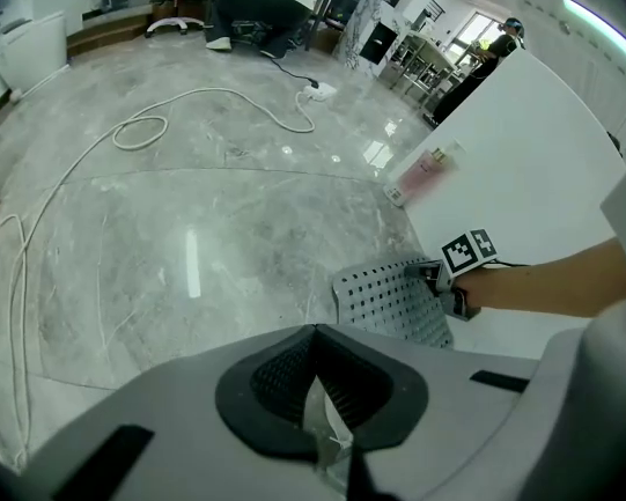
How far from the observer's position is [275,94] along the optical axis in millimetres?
526

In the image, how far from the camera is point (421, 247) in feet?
1.67

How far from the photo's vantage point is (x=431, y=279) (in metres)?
0.35

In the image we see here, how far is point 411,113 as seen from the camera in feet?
4.43

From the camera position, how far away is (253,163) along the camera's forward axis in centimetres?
37.0

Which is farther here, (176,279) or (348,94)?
(348,94)

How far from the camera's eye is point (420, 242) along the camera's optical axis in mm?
510

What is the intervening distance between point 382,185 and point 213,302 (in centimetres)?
56.9

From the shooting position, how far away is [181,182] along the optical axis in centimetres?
28.7

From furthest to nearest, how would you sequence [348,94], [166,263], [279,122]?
[348,94], [279,122], [166,263]

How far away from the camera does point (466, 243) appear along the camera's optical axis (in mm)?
247

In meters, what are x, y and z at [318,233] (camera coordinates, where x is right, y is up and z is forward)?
(0.012, 0.037, 0.372)

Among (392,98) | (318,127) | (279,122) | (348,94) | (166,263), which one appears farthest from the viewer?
(392,98)

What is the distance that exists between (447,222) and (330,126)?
51.8 centimetres

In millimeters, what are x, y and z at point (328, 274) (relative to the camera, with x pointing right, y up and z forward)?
(30, -48, 345)

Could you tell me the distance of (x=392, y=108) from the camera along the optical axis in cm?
111.8

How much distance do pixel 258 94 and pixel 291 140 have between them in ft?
0.96

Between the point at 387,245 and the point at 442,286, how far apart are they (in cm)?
17.7

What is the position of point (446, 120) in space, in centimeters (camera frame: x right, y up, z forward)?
(37.8, 36.0, 34.9)

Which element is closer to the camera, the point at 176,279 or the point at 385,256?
the point at 176,279

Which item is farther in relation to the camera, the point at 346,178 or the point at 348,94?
the point at 348,94

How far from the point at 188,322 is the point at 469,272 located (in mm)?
472

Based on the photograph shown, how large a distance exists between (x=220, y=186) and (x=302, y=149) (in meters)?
0.26
